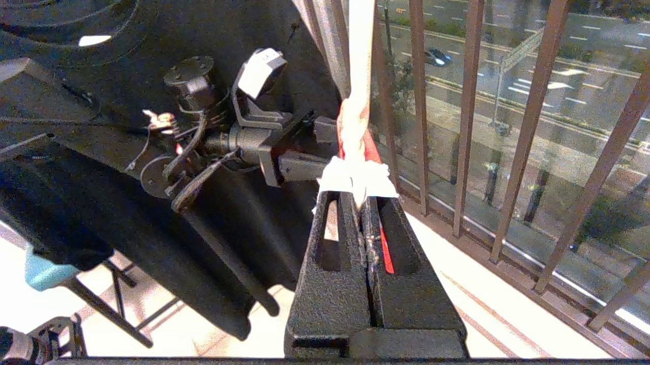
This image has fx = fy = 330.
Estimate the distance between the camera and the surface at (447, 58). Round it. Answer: Approximately 69 cm
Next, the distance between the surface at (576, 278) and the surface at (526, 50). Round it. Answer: Approximately 54 cm
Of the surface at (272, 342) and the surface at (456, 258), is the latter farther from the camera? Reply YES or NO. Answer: NO
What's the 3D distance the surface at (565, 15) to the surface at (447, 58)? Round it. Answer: Approximately 25 cm
